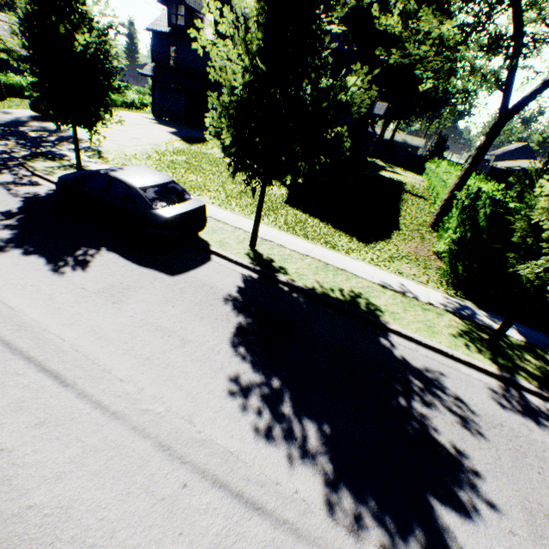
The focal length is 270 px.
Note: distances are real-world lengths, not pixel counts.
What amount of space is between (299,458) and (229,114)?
23.0 feet

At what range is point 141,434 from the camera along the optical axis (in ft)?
11.8

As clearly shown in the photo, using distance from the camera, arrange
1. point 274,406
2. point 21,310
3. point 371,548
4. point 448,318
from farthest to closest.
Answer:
point 448,318, point 21,310, point 274,406, point 371,548

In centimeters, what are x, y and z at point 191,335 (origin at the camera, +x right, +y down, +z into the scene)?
(-159, 117, 526)

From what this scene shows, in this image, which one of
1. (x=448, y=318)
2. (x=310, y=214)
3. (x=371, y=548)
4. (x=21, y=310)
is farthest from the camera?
(x=310, y=214)

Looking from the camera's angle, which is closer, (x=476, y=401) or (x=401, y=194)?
(x=476, y=401)

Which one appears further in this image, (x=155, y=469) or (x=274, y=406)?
(x=274, y=406)

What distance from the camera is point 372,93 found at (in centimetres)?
716

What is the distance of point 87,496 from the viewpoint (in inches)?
117

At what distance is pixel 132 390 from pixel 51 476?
121 centimetres

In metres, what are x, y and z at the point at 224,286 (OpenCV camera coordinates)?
(-1.26, 0.31, 6.89)

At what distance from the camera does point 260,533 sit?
3.03 meters

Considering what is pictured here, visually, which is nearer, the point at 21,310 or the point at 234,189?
the point at 21,310

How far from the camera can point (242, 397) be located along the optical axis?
438 cm

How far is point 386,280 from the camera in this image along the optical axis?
29.5ft

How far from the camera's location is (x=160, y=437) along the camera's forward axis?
3.63 m

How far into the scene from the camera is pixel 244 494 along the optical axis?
10.8 feet

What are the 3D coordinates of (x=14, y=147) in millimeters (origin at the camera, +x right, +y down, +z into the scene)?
(-11878, -5773, 12523)

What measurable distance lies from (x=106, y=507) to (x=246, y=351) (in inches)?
111

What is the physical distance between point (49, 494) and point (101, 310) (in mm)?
3063

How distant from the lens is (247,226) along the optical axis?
10.4m

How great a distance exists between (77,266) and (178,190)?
3.30 metres

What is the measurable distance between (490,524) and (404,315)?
442 cm
